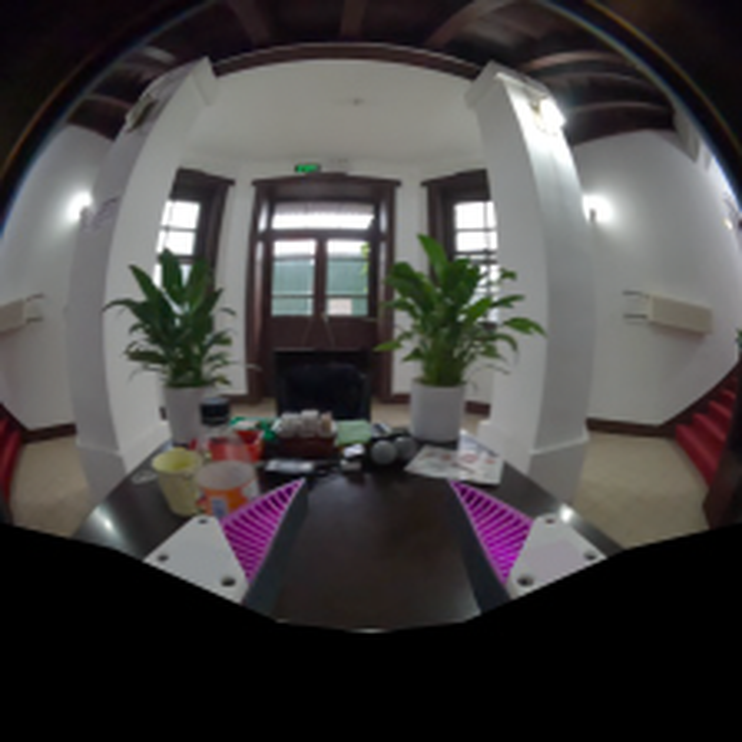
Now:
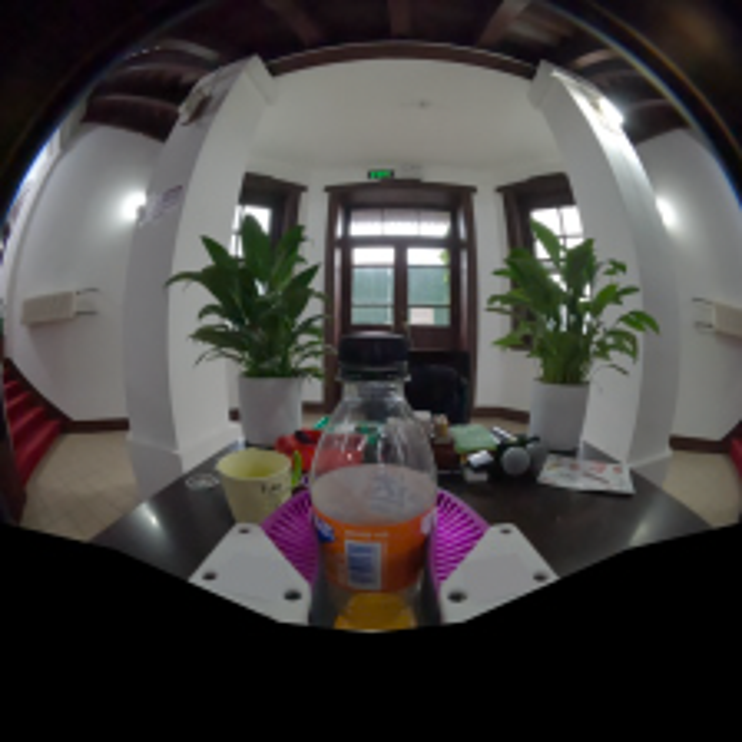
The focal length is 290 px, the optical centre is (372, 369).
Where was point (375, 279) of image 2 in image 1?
[296, 271]
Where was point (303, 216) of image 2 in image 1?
[229, 210]
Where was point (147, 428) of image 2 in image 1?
[92, 433]
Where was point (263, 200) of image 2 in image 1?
[193, 195]
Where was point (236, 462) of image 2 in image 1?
[165, 459]
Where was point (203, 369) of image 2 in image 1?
[135, 373]
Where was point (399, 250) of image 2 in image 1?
[320, 242]
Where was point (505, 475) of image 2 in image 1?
[375, 465]
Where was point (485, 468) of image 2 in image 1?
[358, 459]
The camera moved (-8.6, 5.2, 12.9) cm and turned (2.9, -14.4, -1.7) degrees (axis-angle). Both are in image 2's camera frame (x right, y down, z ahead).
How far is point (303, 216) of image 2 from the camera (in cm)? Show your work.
In image 1: (229, 210)
Lens distortion: too large to triangulate
Depth ~ 344.1 cm
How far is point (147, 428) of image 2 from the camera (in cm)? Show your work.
In image 1: (92, 433)
Lens distortion: too large to triangulate
Depth ~ 109.2 cm
